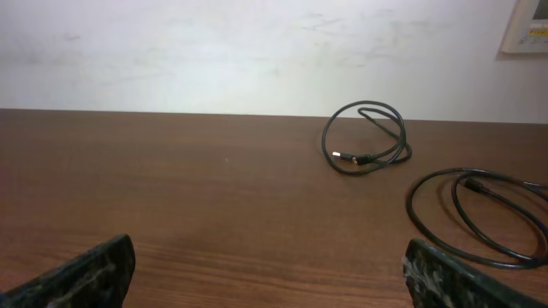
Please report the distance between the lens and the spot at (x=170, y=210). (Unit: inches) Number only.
14.5
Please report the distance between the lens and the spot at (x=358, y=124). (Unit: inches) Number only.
22.9
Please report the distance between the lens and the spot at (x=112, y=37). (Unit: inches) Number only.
23.4
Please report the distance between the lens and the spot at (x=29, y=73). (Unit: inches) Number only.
26.2
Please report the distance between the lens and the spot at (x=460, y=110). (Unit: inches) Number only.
22.5
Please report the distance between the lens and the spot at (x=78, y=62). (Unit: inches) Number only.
25.0
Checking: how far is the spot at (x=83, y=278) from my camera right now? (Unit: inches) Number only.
2.8
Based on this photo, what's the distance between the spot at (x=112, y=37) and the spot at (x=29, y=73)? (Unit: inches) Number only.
10.2
